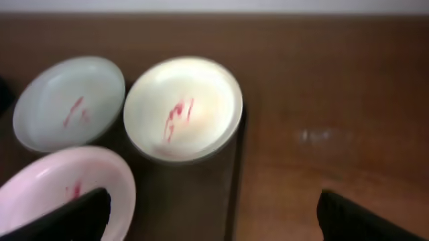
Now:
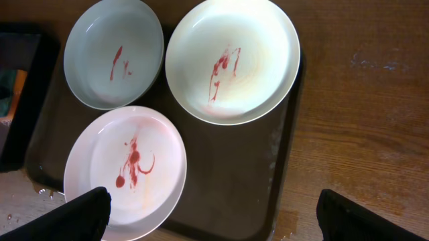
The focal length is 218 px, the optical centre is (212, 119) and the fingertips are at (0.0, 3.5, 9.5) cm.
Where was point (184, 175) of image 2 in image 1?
[133, 212]
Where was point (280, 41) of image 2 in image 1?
[227, 93]
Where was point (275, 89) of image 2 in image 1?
[225, 129]
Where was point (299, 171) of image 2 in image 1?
[251, 203]
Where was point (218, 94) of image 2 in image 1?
[173, 136]
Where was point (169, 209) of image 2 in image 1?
out of view
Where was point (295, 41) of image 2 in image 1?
[238, 91]
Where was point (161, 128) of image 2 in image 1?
[112, 168]
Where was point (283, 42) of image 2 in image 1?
[229, 94]
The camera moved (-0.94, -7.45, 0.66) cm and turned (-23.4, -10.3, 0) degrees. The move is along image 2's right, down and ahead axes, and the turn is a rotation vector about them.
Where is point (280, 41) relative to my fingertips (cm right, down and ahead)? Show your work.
In image 1: (227, 93)
Lens distortion: small
With the camera's turn undone = (227, 93) rotated by (23.4, 10.3, 0) degrees = (273, -11)
Disparity in y = -11 − 41 = -52 px
Pixels from centre = -11 − 119 = -130 px
Depth = (focal length × move down − pixels from centre × move ahead) ÷ disparity = (218 × (-7.45) − (-130) × 0.66) ÷ (-52) = (-1624.1 − (-85.8)) ÷ (-52) = -1538.3 ÷ (-52) = 29.6 cm
Right of the camera ≈ 9.3 cm
Down from the camera ≈ -10.8 cm
From the fingertips = (right, down, depth) − fingertips = (9.3, -10.8, 29.6) − (0.0, 3.5, 9.5) = (9.3, -14.3, 20.1) cm
Would closing now pinch that exact spot? no
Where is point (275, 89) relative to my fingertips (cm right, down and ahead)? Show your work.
In image 1: (225, 129)
Lens distortion: small
With the camera's turn undone = (225, 129) rotated by (23.4, 10.3, 0) degrees = (268, 35)
Disparity in y = 35 − 89 = -54 px
Pixels from centre = 35 − 119 = -84 px
Depth = (focal length × move down − pixels from centre × move ahead) ÷ disparity = (218 × (-7.45) − (-84) × 0.66) ÷ (-54) = (-1624.1 − (-55.44)) ÷ (-54) = -1568.66 ÷ (-54) = 29.0 cm
Right of the camera = (x − centre x) × depth ÷ focal length = (275 − 212) × 29.0 ÷ 218 = 8.4 cm
Down from the camera = (y − centre y) × depth ÷ focal length = (89 − 119) × 29.0 ÷ 218 = -4.0 cm
From the fingertips = (right, down, depth) − fingertips = (8.4, -4.0, 29.0) − (0.0, 3.5, 9.5) = (8.4, -7.5, 19.5) cm
Would closing now pinch that exact spot? no
